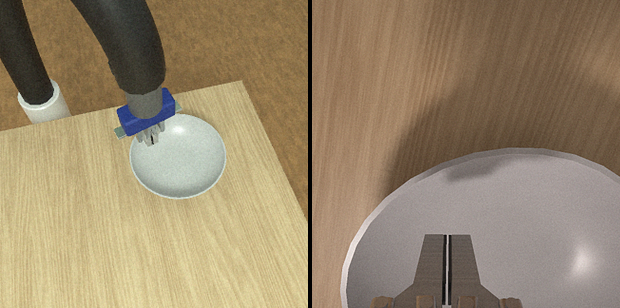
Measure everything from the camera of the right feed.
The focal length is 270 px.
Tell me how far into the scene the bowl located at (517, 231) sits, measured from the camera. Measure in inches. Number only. 7.1
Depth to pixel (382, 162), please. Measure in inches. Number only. 6.2
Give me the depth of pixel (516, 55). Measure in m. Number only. 0.146
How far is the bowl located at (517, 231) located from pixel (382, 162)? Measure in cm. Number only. 9.8
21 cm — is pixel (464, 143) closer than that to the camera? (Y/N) Y
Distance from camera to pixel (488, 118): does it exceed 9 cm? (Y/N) Y
